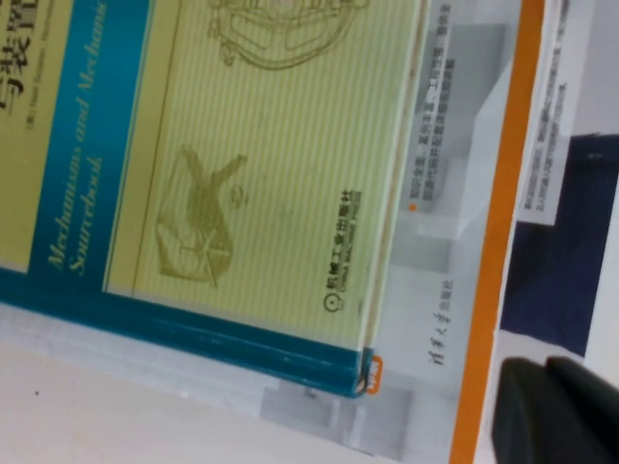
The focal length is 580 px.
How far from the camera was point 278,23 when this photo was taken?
0.222 meters

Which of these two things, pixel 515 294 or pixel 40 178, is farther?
pixel 40 178

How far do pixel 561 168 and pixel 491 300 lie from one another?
0.064 meters

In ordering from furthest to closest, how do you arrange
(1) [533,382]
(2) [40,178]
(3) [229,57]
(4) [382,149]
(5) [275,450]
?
(5) [275,450], (2) [40,178], (3) [229,57], (4) [382,149], (1) [533,382]

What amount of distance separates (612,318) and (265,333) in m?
0.128

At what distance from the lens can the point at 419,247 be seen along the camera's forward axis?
21.8cm

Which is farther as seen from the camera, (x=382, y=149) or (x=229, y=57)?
(x=229, y=57)

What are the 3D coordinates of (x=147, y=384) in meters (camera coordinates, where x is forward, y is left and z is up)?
(0.256, 0.069, -0.061)

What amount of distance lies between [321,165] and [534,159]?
3.44 inches

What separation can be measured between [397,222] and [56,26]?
0.573 feet

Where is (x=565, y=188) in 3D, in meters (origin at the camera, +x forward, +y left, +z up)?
(0.228, -0.100, 0.022)

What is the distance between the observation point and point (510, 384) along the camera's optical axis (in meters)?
0.109

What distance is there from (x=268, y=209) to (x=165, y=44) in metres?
0.083

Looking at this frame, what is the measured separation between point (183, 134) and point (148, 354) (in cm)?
9.4

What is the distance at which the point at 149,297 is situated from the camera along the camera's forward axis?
23.5 cm

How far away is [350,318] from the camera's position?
206mm

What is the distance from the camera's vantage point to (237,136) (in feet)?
0.737

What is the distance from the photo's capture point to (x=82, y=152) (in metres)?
0.252

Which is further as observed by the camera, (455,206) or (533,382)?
(455,206)

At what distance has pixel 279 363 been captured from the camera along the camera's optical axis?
0.216 metres

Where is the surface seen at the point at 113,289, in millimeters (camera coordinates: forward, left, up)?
(242, 79, -18)

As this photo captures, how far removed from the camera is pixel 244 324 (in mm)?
219

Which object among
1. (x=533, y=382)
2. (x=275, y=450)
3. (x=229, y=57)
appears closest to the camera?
(x=533, y=382)
